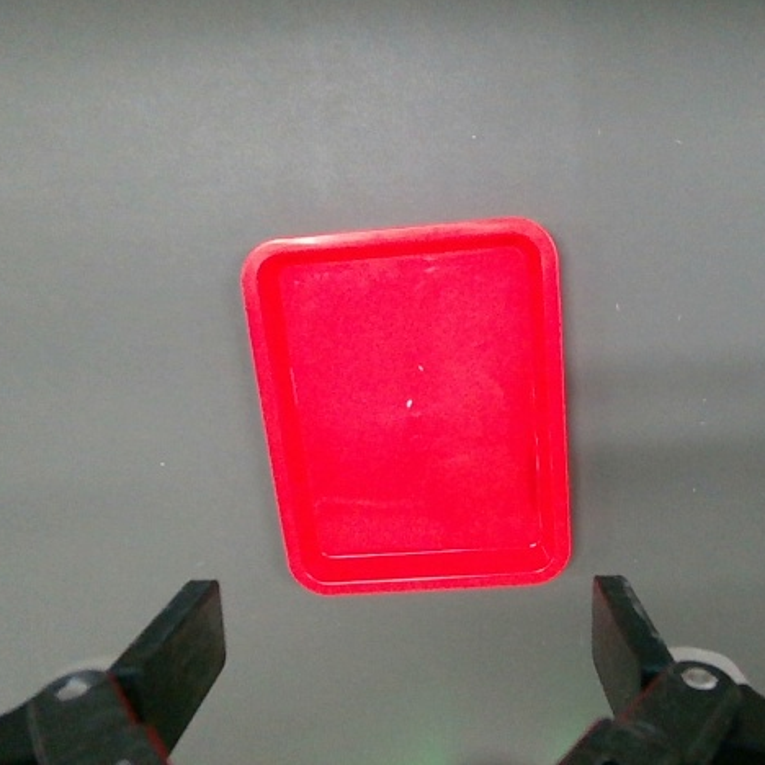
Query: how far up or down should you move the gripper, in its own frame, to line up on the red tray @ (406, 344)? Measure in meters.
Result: It's 0.058m up.
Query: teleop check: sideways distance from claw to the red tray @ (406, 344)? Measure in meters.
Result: About 0.029m left, I think.
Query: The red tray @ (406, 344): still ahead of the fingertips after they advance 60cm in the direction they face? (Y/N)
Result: N
